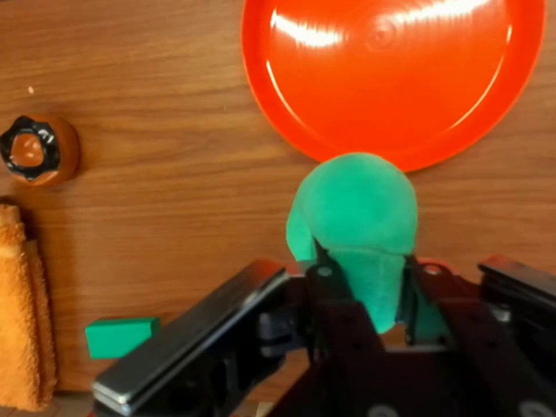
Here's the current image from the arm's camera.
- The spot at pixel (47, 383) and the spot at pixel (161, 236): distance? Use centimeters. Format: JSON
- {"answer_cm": 16.7}
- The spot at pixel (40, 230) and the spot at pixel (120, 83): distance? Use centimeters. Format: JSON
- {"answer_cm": 14.9}
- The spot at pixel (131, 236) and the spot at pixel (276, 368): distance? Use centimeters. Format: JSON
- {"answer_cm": 26.8}
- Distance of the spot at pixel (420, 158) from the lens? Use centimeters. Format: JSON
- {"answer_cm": 28.5}
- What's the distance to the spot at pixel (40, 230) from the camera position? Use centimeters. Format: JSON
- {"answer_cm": 37.6}
